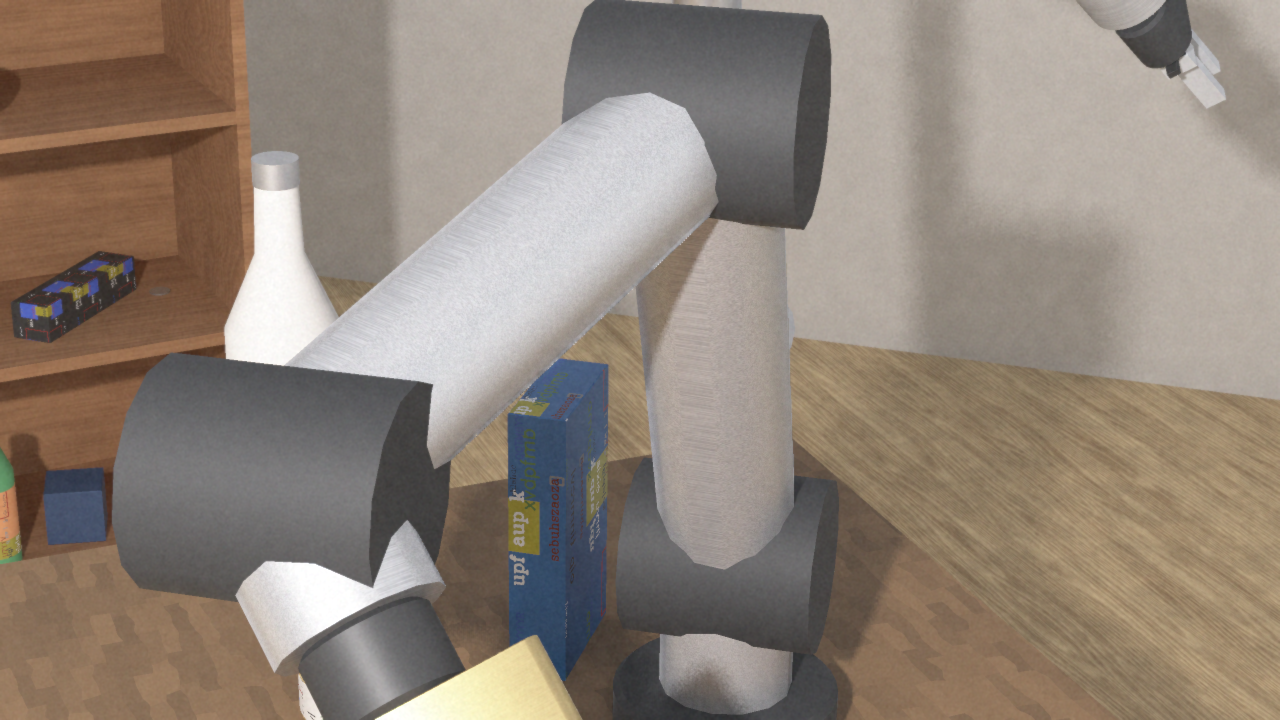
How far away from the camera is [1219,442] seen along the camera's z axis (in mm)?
3429

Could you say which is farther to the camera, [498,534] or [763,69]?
[498,534]

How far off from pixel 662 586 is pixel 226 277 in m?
1.32

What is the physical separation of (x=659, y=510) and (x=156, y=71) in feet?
4.57

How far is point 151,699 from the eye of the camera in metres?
1.39

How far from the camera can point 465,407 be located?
0.97 metres

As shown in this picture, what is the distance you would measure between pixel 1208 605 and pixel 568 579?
5.775ft

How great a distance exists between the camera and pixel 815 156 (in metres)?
1.10

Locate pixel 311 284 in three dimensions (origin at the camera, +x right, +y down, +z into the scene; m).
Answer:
(-0.212, -0.049, 1.441)

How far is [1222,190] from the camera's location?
3488 millimetres

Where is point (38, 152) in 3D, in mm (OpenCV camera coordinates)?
(-682, -235, 2535)

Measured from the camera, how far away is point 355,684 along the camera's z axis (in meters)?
0.91

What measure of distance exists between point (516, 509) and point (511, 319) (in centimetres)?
41.1

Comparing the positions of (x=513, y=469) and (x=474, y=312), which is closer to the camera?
(x=474, y=312)

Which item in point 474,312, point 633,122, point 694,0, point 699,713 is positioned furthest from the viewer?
point 694,0

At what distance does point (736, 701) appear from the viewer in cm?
131.2

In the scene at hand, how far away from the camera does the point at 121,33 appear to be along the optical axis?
2532 mm

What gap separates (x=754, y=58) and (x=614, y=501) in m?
0.66

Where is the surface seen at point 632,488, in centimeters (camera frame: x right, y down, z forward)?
(-0.4, 7.4, 129.3)

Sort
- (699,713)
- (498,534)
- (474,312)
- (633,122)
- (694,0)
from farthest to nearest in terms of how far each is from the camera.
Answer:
(498,534), (694,0), (699,713), (633,122), (474,312)

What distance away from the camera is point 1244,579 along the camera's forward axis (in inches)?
118.87

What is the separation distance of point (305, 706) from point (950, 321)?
97.26 inches
